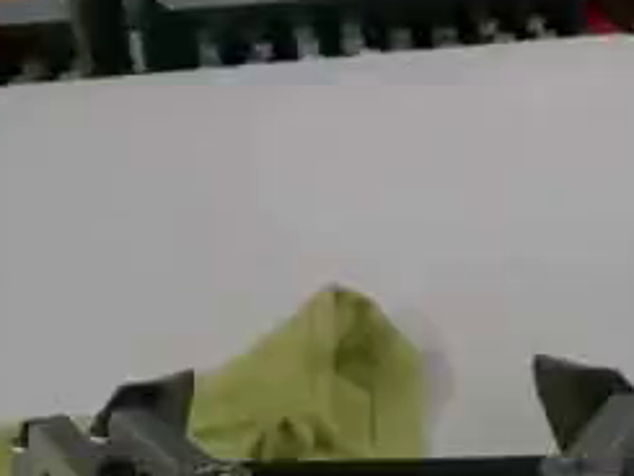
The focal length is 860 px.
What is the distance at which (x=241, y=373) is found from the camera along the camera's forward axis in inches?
13.65

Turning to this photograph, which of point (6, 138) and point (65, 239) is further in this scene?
point (6, 138)

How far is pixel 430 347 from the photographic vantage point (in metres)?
0.37

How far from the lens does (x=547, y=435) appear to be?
12.83 inches

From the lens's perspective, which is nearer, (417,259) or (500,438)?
(500,438)

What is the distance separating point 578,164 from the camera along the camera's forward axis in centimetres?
50.5

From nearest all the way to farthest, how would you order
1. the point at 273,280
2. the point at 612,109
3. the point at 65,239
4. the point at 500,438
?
the point at 500,438
the point at 273,280
the point at 65,239
the point at 612,109

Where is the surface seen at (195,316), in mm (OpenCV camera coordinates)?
(-56, 36, 403)

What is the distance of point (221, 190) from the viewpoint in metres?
0.50

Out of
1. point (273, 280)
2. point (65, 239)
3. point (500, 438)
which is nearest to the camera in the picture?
point (500, 438)

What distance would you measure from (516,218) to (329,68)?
0.813 ft

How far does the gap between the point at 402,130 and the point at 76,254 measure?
222 mm

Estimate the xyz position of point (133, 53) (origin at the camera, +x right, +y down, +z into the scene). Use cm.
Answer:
(-22.8, -23.1, 106.8)

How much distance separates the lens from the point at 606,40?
66.7 centimetres

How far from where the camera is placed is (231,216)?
478 millimetres

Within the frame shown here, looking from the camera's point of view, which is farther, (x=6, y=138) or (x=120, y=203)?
(x=6, y=138)

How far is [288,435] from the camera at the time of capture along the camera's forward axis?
31.6cm

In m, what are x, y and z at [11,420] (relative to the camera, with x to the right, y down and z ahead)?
(-0.122, 0.073, 0.351)

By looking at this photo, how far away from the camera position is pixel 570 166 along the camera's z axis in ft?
1.65

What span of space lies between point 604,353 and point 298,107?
302mm

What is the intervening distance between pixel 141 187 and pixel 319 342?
0.674ft

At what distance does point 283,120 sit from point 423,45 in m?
0.78

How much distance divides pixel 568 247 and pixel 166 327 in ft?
0.67
